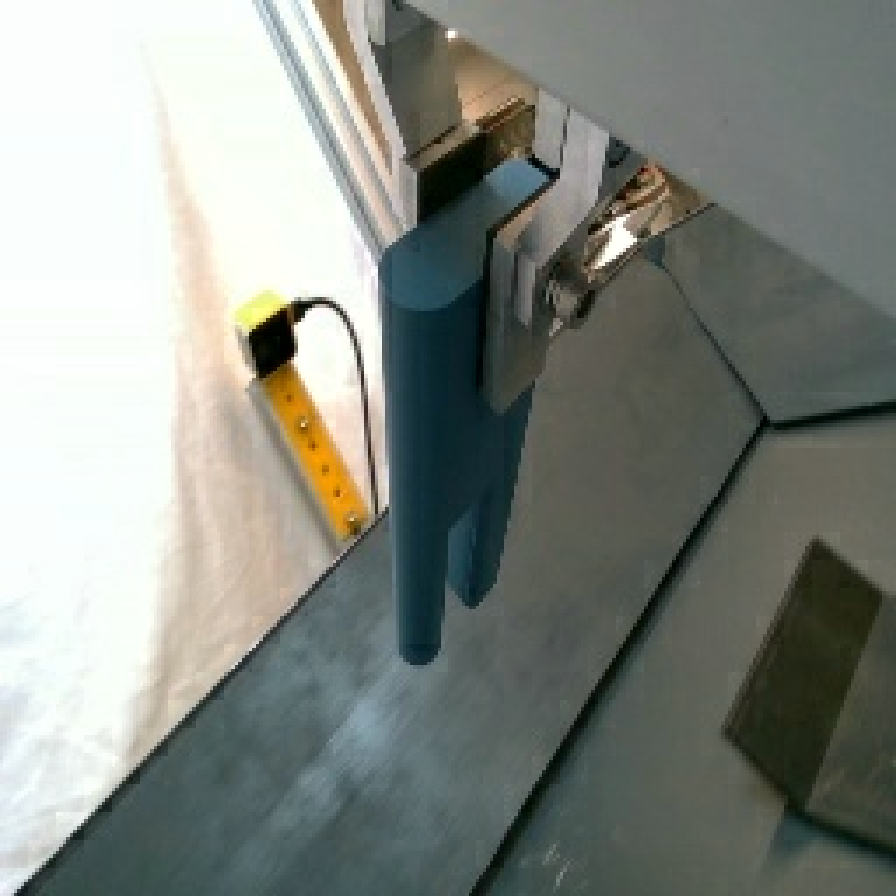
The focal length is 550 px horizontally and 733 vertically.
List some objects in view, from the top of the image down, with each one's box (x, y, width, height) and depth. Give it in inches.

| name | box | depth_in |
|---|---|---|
| dark metal plate | [662, 206, 234, 218] | 19.4 |
| dark metal plate | [32, 262, 728, 634] | 14.6 |
| yellow power strip | [259, 364, 109, 175] | 19.9 |

